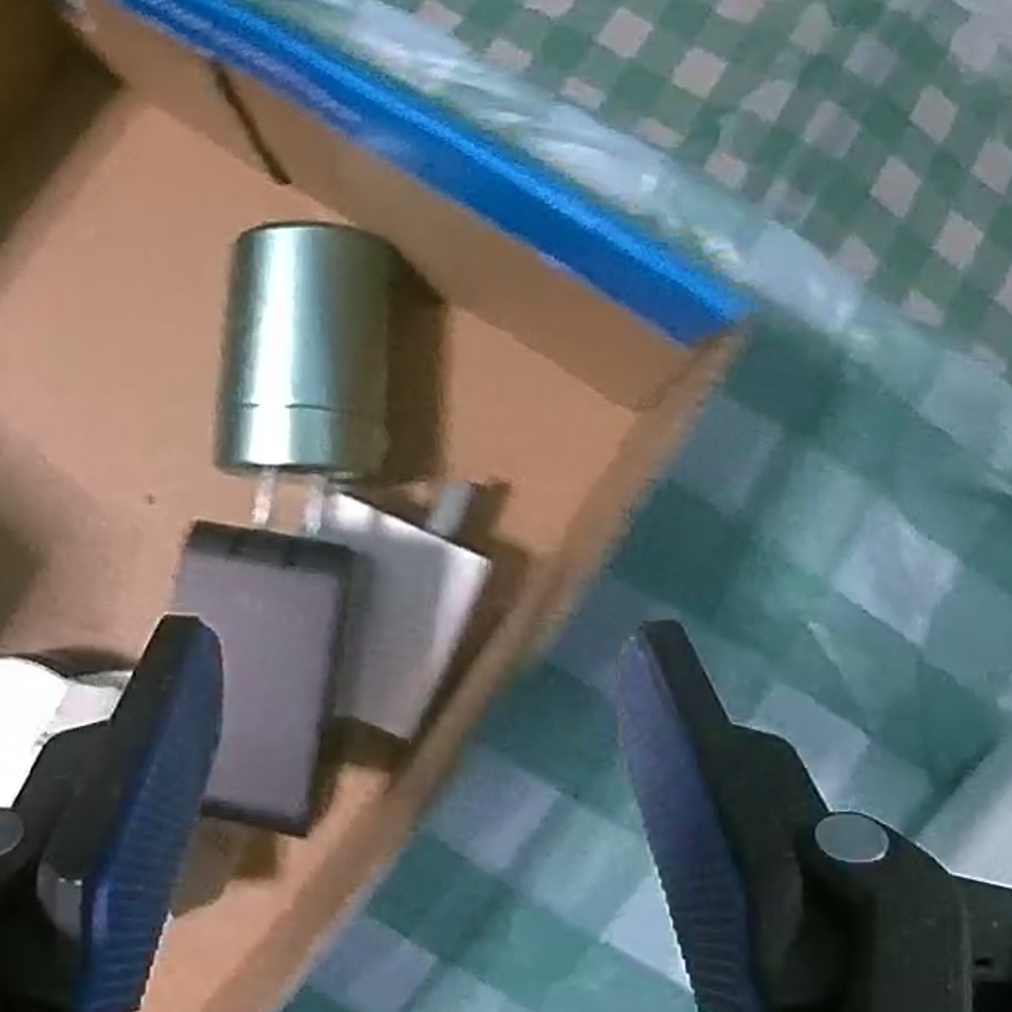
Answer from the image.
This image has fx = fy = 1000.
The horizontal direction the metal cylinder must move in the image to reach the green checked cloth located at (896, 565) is right.
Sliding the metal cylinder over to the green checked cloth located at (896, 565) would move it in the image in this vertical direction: down.
